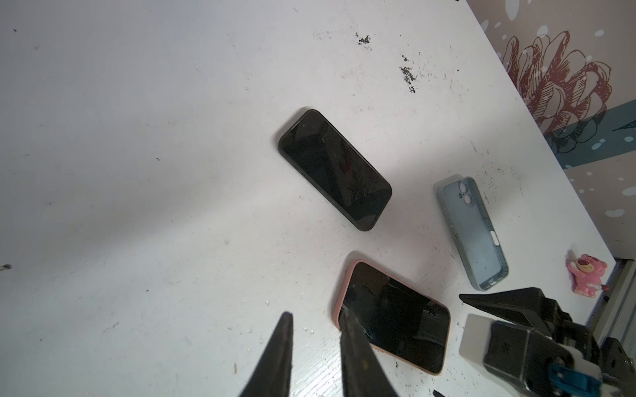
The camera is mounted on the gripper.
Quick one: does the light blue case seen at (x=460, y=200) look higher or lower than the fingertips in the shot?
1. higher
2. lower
1
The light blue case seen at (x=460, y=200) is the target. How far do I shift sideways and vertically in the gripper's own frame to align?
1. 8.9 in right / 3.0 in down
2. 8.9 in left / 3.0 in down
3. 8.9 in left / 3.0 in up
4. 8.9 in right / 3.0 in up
1
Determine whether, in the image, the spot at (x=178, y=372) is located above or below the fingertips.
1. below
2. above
1
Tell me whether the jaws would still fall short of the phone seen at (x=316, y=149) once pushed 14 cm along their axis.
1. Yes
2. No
1
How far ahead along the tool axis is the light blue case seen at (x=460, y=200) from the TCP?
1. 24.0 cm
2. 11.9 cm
1
